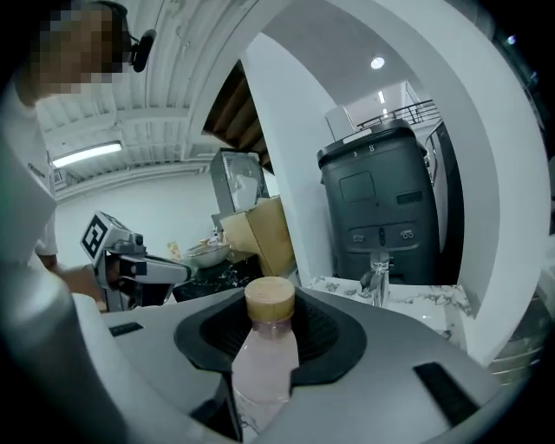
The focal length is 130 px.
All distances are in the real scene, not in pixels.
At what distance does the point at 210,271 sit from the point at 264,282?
67.1 centimetres

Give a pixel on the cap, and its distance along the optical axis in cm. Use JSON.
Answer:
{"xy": [270, 300], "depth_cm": 8.1}

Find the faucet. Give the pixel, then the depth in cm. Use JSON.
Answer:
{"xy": [379, 278], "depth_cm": 23.5}

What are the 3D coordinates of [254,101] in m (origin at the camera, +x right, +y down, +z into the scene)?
(-0.164, -0.904, 0.767)

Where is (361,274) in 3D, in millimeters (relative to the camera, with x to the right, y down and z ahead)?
(459, 283, 614)

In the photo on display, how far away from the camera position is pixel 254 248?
0.80m

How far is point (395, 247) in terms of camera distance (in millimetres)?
476

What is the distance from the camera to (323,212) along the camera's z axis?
986 millimetres

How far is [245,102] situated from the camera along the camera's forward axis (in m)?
1.39

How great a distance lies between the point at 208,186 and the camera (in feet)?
9.62

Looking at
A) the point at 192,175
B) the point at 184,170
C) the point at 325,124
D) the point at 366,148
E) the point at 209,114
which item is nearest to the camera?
the point at 366,148

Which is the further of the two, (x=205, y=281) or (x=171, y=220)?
(x=171, y=220)

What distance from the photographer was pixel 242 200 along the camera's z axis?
148.9 centimetres

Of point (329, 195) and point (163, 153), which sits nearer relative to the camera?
point (329, 195)

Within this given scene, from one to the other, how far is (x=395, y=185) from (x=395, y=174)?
45mm

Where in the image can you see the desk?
(424, 300)

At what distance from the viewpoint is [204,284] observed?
0.58 m

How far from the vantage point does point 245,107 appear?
56.97 inches

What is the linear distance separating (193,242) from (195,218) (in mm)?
537

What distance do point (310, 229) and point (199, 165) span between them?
9.424 ft

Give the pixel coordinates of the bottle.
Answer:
(265, 355)
